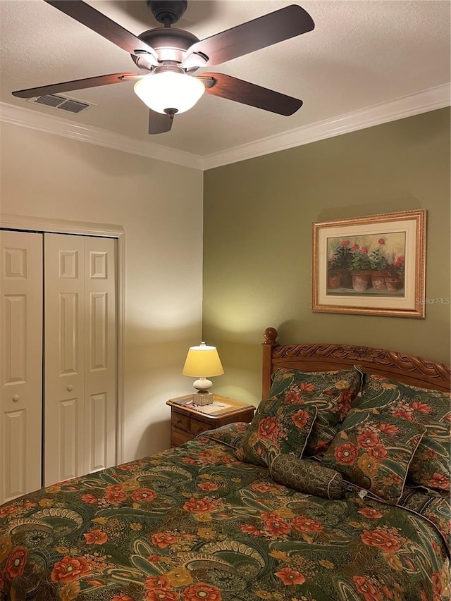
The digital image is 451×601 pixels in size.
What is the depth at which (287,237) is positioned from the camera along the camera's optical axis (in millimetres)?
3473

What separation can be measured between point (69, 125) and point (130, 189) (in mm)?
627

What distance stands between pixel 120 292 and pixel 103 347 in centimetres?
43

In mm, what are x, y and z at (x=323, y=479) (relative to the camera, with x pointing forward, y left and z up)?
(2086, -438, -803)

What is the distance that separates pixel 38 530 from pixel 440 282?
2338 mm

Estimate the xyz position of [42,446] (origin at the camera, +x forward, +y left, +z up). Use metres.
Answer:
(3.20, 1.26, -1.00)

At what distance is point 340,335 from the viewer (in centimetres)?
313

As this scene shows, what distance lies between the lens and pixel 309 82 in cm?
255

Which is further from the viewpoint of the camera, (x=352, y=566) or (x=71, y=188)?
(x=71, y=188)

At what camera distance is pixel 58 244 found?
322 cm

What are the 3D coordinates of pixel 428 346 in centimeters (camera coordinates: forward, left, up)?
(271, -118, -27)

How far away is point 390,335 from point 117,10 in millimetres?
2251

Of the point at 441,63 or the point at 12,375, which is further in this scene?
the point at 12,375

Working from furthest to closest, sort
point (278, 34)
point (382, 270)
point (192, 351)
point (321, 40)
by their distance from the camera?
point (192, 351), point (382, 270), point (321, 40), point (278, 34)

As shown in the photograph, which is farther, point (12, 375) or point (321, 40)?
point (12, 375)

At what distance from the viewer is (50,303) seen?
320cm

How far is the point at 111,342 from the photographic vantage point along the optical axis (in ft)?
11.7

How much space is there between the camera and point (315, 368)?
314 cm

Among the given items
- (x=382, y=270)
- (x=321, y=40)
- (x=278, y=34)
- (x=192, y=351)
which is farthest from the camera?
(x=192, y=351)

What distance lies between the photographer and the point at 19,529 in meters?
1.80

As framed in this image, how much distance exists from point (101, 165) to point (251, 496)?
2.52 meters

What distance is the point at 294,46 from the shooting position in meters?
2.15

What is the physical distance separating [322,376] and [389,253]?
869mm
